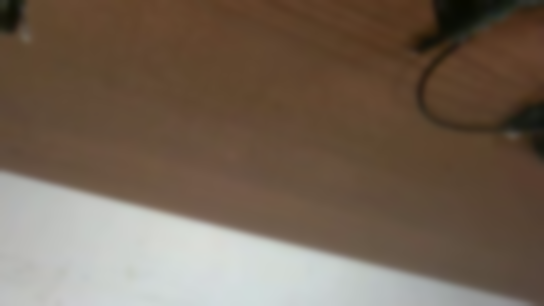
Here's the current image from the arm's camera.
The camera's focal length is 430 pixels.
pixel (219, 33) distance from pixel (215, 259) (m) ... 0.391
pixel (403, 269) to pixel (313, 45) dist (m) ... 0.521
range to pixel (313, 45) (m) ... 0.329
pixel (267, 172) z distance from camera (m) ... 0.493
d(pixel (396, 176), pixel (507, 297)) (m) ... 0.495
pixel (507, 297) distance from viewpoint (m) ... 0.804
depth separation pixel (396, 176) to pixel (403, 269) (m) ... 0.251
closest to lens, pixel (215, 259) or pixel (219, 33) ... pixel (219, 33)
